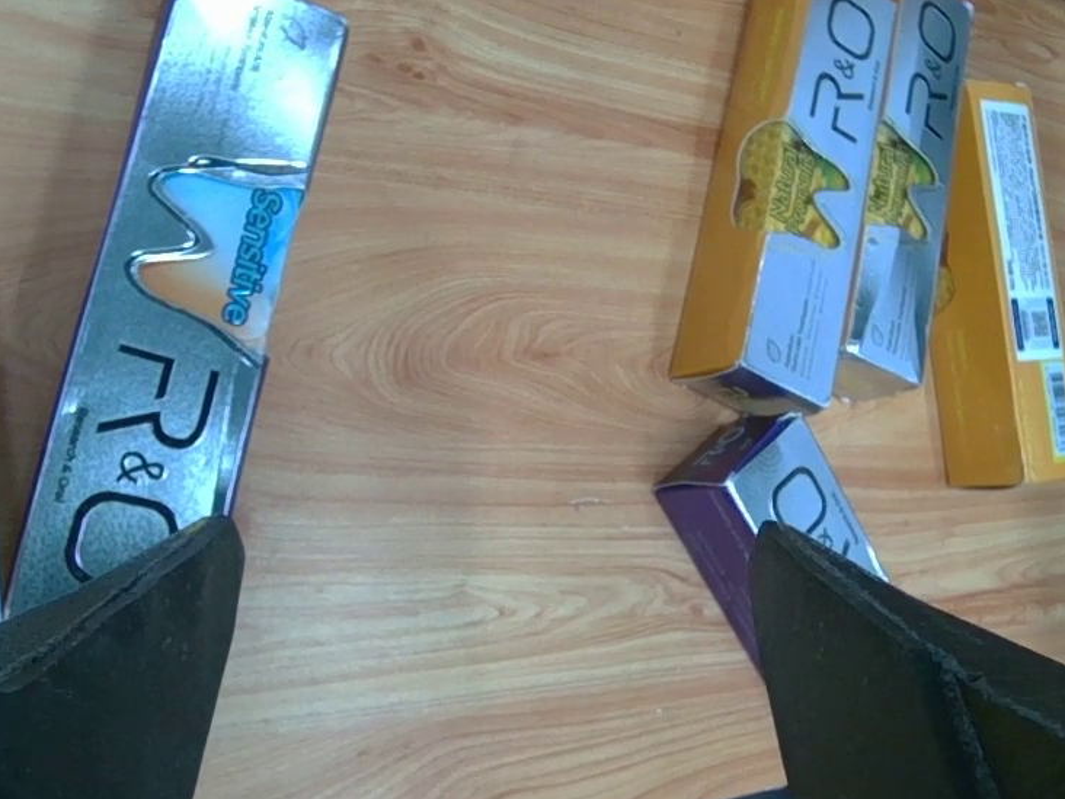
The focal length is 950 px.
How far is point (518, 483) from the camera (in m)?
0.335
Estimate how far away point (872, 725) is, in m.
0.102
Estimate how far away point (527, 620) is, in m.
0.332
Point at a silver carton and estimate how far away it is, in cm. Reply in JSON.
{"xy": [166, 368], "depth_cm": 24.3}
